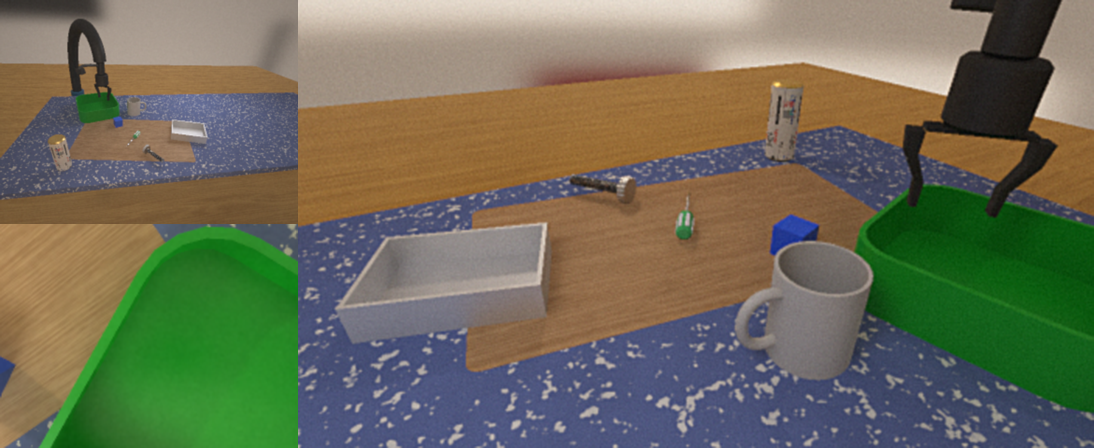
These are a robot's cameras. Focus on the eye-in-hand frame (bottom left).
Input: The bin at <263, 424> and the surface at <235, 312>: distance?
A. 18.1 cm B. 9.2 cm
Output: B
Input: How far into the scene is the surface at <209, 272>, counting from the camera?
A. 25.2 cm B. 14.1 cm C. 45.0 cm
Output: A
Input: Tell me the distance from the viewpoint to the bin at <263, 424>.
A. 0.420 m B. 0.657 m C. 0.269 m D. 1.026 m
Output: C
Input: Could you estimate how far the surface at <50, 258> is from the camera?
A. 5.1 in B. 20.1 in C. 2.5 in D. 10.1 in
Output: D
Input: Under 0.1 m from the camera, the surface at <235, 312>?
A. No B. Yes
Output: A
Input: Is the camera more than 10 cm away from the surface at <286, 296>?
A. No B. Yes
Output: B
